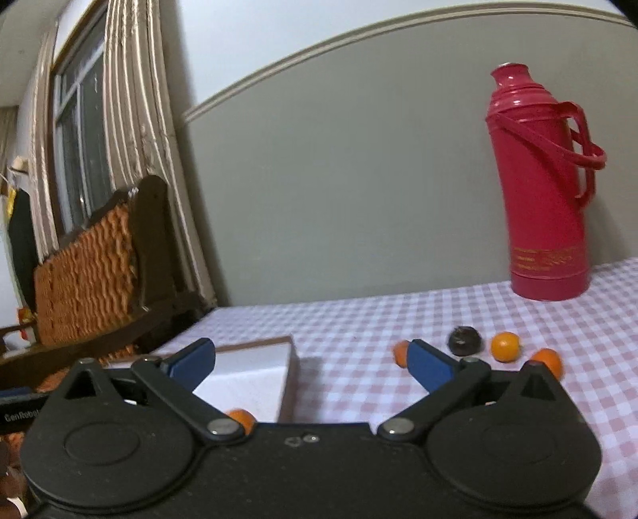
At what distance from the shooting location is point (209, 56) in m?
0.66

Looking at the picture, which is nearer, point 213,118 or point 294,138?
point 294,138

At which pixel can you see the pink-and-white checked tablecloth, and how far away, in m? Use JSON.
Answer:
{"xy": [359, 319], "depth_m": 0.488}

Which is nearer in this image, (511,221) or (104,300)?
(511,221)

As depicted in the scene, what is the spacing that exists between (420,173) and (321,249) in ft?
0.86

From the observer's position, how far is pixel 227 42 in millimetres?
626

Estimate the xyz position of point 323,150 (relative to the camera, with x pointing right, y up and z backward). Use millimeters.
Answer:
(25, 247, -584)

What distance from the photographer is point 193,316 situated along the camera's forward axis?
73.7 cm

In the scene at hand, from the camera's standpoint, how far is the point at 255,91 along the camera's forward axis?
61.0 centimetres

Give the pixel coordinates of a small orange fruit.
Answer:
(240, 417)

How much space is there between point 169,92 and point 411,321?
0.89m

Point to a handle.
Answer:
(583, 158)

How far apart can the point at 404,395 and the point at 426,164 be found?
16.40 inches

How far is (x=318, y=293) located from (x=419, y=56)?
560mm

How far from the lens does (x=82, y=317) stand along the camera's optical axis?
2.702 feet

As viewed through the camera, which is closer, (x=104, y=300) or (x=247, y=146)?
(x=247, y=146)

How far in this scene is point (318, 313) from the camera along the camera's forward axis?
56.7 centimetres

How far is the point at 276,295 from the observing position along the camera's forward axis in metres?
0.73

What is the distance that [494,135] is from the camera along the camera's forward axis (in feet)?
1.17

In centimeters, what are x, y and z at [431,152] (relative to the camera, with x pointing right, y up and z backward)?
(22.4, 21.9, -49.3)
